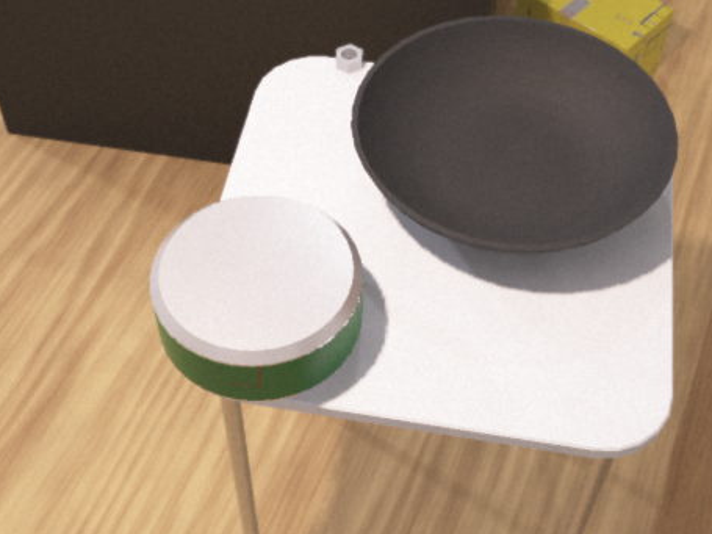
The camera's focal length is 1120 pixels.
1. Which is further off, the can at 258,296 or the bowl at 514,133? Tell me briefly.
The bowl is the more distant one.
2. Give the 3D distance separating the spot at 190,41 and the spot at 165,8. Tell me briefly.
Straight line: 3.3 cm.
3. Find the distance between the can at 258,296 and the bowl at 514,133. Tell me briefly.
They're about 16.7 cm apart.
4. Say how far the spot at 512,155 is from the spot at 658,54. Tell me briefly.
About 53.6 cm, straight-line.
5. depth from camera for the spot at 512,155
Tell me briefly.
The depth is 52.3 cm.
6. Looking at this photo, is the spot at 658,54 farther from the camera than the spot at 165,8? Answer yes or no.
yes
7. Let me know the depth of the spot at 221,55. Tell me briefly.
Depth: 85.2 cm.
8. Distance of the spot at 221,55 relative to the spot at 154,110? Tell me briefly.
About 9.4 cm apart.
